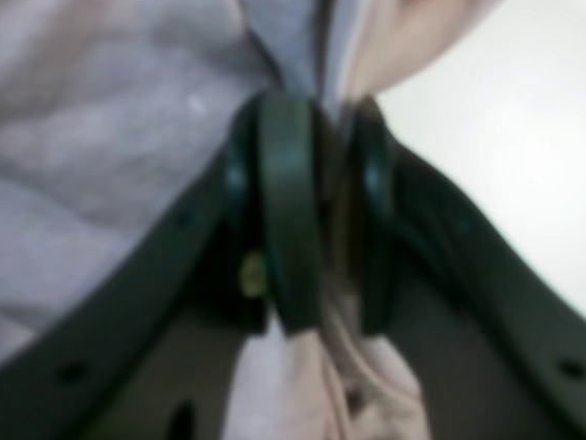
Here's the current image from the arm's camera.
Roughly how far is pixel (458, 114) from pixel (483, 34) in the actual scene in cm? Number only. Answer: 2.3
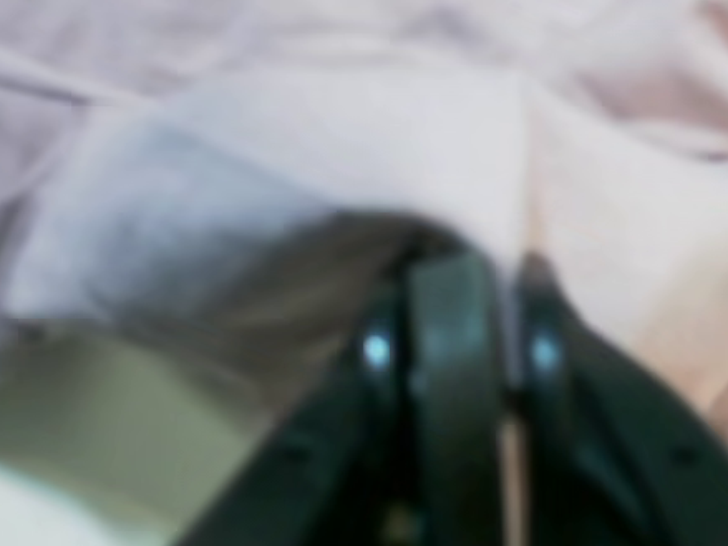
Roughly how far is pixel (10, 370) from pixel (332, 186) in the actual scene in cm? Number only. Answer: 10.7
